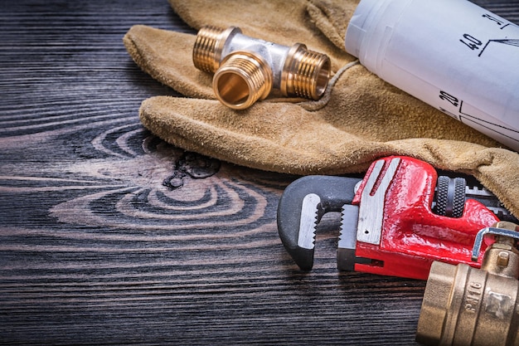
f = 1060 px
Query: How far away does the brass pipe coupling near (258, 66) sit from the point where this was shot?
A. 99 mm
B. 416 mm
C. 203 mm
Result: B
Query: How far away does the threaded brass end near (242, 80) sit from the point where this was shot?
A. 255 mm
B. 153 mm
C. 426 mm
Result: C
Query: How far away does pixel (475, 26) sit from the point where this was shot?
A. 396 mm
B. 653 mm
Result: A
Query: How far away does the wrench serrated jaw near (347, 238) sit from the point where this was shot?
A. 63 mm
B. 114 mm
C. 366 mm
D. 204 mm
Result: C
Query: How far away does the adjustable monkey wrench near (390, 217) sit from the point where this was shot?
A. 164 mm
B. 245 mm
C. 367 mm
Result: C
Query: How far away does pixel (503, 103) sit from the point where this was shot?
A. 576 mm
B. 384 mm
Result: B
